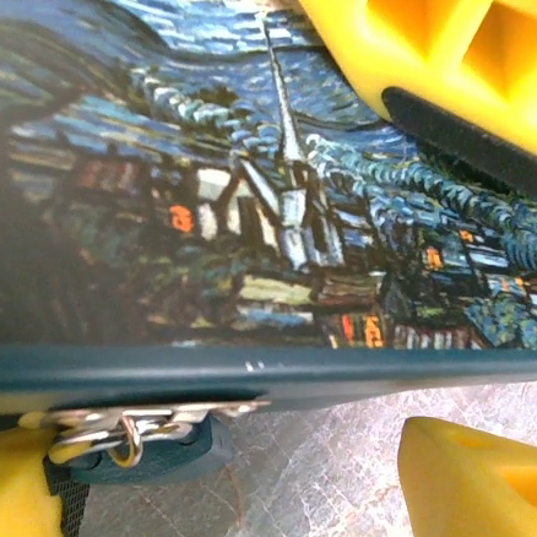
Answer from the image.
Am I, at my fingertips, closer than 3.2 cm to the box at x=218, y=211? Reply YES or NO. NO
